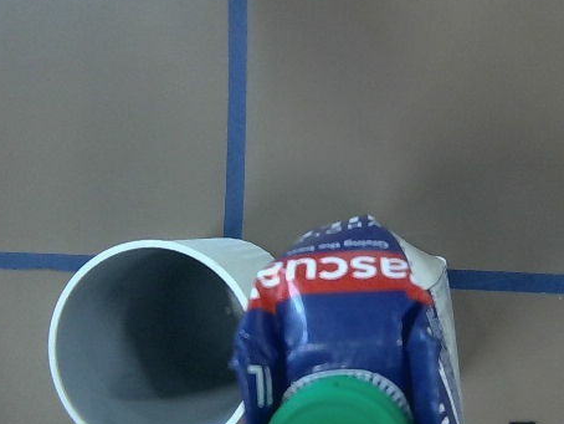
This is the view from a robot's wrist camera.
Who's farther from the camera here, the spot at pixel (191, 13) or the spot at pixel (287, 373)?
the spot at pixel (191, 13)
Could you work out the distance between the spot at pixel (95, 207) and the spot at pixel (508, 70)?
229 mm
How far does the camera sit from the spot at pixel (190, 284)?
313 mm
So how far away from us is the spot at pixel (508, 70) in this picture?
280 mm
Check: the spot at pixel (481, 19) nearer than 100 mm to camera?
no
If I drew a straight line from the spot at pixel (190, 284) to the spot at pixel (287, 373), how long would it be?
197 mm
